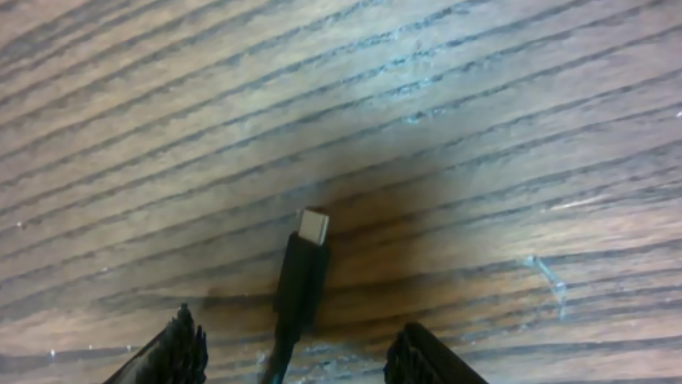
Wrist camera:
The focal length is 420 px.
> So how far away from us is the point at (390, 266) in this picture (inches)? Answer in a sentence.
The point at (390, 266) sits 4.3in from the camera.
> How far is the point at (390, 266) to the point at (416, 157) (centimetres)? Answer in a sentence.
The point at (390, 266) and the point at (416, 157) sit about 2.9cm from each other.
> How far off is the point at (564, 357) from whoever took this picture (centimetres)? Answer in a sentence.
The depth of the point at (564, 357) is 10.7cm.
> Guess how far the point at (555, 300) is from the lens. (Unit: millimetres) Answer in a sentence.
The depth of the point at (555, 300) is 107mm.
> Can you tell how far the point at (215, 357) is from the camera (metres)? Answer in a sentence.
Relative to the camera, the point at (215, 357) sits at a depth of 0.113m.
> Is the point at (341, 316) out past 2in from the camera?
yep
